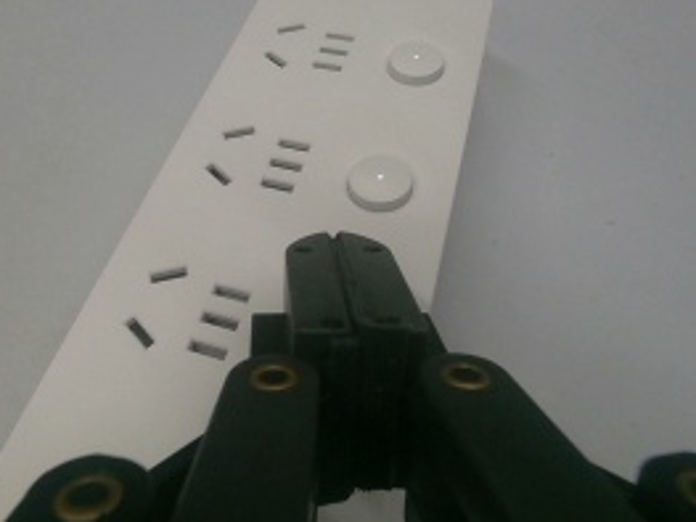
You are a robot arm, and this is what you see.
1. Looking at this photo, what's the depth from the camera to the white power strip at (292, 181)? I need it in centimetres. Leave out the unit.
13.4
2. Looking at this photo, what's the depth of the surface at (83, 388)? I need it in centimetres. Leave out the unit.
10.3
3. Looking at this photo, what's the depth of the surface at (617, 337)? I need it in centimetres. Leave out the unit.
15.1
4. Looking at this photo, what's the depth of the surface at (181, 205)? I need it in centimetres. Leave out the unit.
12.9
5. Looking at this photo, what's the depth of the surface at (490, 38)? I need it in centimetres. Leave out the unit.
21.3
